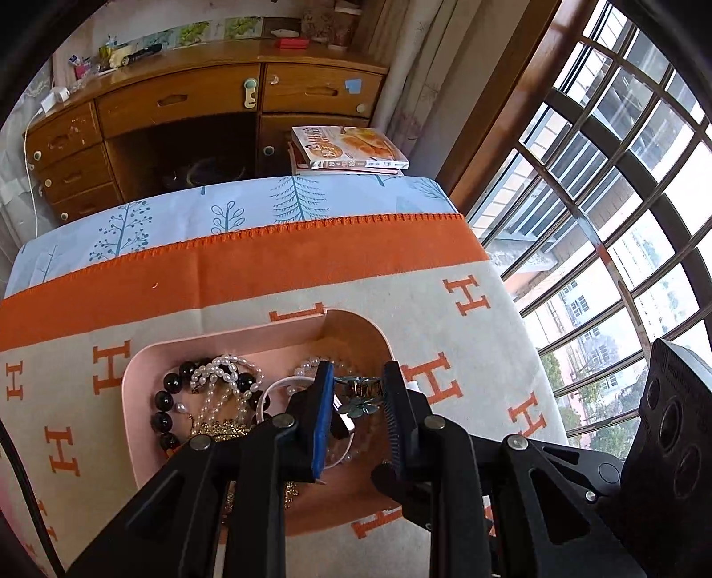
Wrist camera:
the blue flower hair clip at <362, 391> vs the wooden desk at <200, 116> nearer:
the blue flower hair clip
point <213, 153> vs point <374, 347> nearer:
point <374, 347>
point <426, 411> vs the pink jewelry box at <133, 378> nearer:
point <426, 411>
point <186, 195> vs point <437, 158> nearer:
point <186, 195>
point <468, 490> vs point <483, 403> nearer:
point <468, 490>
